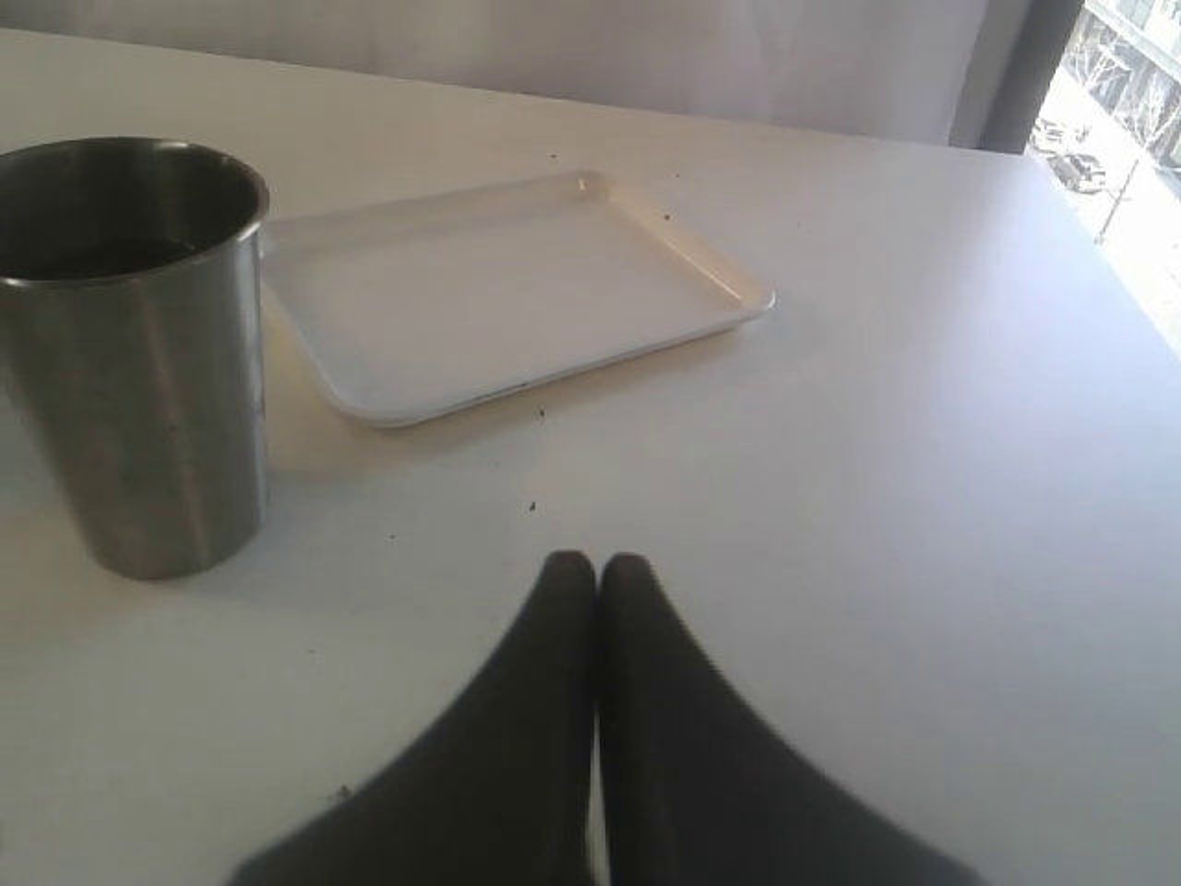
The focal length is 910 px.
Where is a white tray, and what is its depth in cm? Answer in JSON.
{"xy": [429, 305], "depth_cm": 45.8}
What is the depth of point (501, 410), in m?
0.397
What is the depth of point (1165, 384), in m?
0.463
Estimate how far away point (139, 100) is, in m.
0.635
